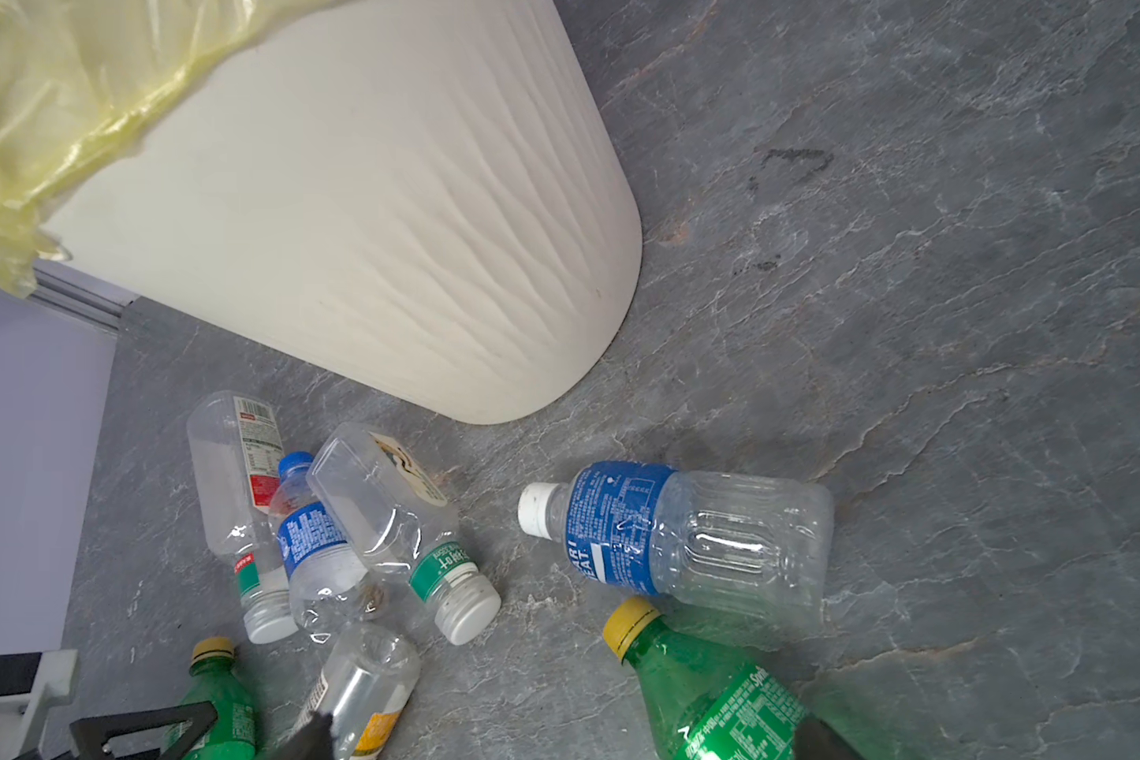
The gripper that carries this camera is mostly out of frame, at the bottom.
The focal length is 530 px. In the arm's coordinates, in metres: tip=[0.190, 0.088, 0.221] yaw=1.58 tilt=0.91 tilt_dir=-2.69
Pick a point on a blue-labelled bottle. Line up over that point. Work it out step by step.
Blue-labelled bottle: at (674, 540)
Where the gripper would land: (739, 684)
Error right in the image ≈ -0.021 m
Error up in the image ≈ 0.058 m
Image right, in the arm's axes = (cos(yaw), sin(yaw)) = (cos(1.58), sin(1.58)) = (-0.009, 1.000)
Image up, in the arm's axes = (-sin(yaw), cos(yaw)) = (-1.000, -0.009)
Move = error right × image right + error up × image up = -0.021 × (-0.009, 1.000) + 0.058 × (-1.000, -0.009) = (-0.058, -0.022) m
Goal = tip + move = (0.190, 0.088) + (-0.058, -0.022) = (0.132, 0.066) m
Distance to move = √((-0.058)² + (-0.022)²) = 0.062 m
Lined up before the move (within 0.02 m)? 0.062 ≥ 0.02, so no
